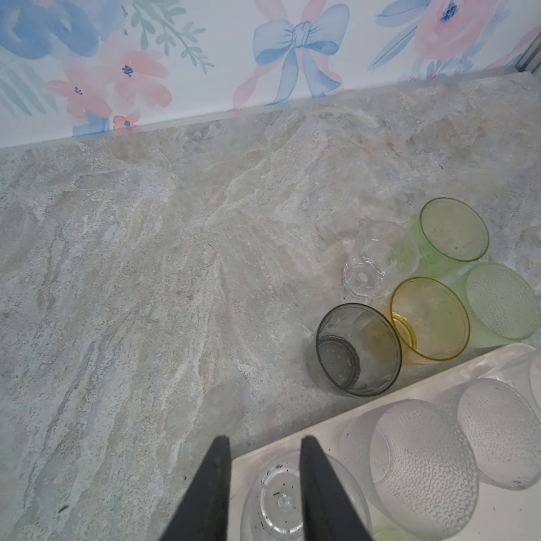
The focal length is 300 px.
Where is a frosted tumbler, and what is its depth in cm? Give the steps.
Pixel: (405, 451)
Endpoints: (368, 500), (466, 437)
Size in pixels = sqrt((466 - 368)^2 + (500 - 437)^2) = 117 px
Physical size: about 8.1 cm
Distance from the camera = focal length * physical size / size in pixels = 300 * 8.1 / 117 = 20.8 cm
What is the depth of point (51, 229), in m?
0.36
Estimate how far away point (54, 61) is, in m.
0.36
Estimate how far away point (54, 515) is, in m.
0.26
